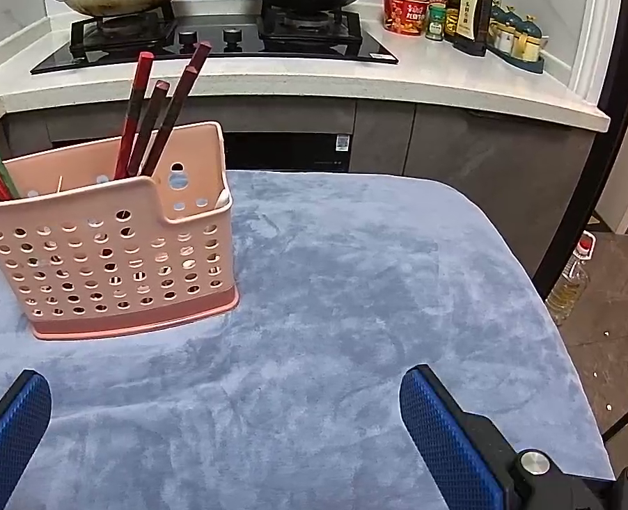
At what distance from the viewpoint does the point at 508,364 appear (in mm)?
335

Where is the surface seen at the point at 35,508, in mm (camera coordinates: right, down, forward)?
(-173, 171, 204)

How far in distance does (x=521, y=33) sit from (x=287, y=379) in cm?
112.0

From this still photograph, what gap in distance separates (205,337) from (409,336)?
16.7 centimetres

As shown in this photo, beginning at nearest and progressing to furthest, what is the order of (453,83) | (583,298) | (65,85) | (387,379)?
(387,379) < (65,85) < (453,83) < (583,298)

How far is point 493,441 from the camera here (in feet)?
0.253

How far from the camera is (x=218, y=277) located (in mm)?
336

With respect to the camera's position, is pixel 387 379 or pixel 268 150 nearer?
pixel 387 379

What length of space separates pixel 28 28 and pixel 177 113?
3.606 feet

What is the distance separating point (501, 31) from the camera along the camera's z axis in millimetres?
1038

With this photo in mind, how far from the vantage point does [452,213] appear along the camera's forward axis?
0.508 metres

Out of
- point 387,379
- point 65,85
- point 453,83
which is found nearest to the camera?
point 387,379

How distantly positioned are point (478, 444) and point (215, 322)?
293 millimetres

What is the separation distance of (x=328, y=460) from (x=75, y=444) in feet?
0.574

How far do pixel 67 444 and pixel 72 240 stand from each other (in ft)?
0.482

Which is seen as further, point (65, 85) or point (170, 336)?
point (65, 85)

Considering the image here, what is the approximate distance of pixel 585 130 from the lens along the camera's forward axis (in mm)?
860

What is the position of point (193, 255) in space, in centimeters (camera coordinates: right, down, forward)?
(-8.8, 0.1, 30.8)

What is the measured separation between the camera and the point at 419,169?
0.887m

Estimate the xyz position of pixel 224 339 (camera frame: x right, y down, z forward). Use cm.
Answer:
(-7.0, 6.7, 33.3)

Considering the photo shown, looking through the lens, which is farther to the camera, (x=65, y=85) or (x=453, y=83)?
(x=453, y=83)

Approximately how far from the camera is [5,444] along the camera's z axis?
6.5cm

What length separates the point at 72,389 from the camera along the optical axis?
0.280 m
